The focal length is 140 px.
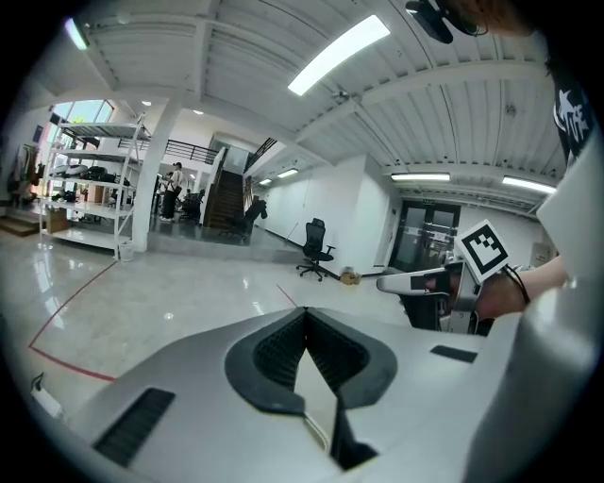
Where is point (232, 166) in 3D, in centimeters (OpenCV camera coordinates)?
(-385.3, -411.9, 692.3)

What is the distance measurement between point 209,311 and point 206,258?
4.929 feet

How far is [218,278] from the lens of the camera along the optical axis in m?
1.748

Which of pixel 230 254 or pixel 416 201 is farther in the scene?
pixel 416 201

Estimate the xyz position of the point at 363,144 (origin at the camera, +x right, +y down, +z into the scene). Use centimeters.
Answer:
(122.4, -191.1, 239.2)

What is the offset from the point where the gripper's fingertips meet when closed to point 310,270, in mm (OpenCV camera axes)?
(168, 544, 2711)

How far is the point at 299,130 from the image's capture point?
2.468m

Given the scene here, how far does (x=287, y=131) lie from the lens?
2.484m

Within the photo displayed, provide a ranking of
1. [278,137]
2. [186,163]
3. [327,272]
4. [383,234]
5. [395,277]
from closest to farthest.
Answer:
[395,277], [278,137], [327,272], [383,234], [186,163]

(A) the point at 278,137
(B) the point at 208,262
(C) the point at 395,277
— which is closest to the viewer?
(C) the point at 395,277

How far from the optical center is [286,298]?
1742mm

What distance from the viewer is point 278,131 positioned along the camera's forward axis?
2.401m

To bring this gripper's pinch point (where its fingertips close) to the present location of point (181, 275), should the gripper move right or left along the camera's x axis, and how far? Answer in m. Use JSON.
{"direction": "left", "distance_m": 1.556}

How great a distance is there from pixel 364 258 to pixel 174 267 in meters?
3.757

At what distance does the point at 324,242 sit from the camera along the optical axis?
3.386m

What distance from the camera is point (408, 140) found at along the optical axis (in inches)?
70.90

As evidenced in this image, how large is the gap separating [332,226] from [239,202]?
4.476 m

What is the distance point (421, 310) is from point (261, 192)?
7.257 metres

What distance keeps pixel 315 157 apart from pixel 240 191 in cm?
431.8

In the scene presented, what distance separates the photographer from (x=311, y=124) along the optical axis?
214.6cm

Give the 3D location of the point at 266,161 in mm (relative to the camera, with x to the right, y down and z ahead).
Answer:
(-1076, -2390, 3922)

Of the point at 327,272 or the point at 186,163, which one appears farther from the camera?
the point at 186,163

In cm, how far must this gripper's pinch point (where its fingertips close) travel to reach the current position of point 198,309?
149.0

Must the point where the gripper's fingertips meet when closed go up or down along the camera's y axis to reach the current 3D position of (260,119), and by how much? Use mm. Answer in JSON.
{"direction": "up", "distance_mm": 2354}

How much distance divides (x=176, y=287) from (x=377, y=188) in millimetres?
4115

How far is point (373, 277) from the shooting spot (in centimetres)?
366.5

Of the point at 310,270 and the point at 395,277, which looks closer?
the point at 395,277
